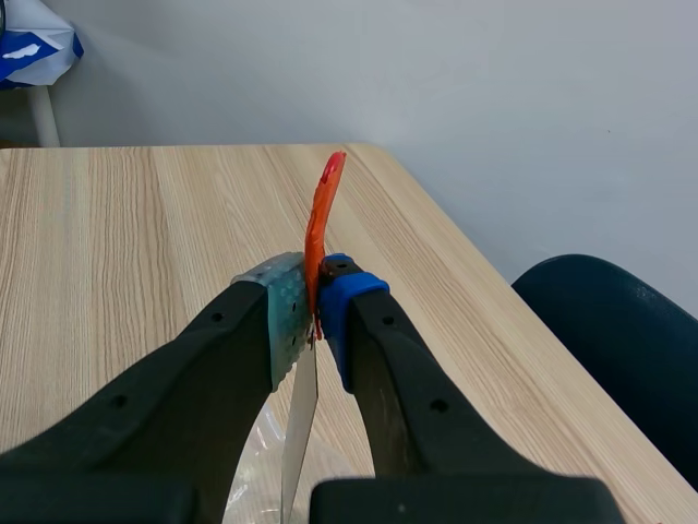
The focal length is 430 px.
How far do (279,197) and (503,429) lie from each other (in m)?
0.40

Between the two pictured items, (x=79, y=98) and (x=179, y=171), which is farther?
(x=79, y=98)

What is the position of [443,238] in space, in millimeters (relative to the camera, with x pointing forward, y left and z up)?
(601, -124, 29)

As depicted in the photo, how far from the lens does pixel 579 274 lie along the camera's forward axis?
0.52 m

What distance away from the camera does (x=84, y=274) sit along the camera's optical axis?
422mm

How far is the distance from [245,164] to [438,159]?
341mm

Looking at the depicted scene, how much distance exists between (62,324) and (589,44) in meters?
0.74

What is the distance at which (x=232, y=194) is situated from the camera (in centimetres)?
57.1

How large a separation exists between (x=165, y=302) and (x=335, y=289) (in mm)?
360

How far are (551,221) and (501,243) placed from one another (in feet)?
0.33

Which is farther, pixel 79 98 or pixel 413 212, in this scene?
pixel 79 98

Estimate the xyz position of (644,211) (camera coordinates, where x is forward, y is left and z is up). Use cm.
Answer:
(74.3, -50.9, 8.4)

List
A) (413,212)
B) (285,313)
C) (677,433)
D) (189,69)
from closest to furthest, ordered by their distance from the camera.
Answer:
1. (285,313)
2. (677,433)
3. (413,212)
4. (189,69)

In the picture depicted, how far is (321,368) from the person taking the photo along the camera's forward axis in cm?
39.9

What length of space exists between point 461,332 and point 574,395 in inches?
5.11

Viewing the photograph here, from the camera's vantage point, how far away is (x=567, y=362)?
473mm

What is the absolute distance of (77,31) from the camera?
29.00 inches

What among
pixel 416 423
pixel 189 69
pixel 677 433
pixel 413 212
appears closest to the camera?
pixel 416 423

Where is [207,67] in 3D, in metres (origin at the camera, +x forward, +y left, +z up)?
(0.738, 0.257, 0.335)

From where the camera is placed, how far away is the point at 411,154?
30.28 inches

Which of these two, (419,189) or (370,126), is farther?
(370,126)

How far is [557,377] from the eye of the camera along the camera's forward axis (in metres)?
0.45

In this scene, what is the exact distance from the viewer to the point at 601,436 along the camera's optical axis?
0.41 meters
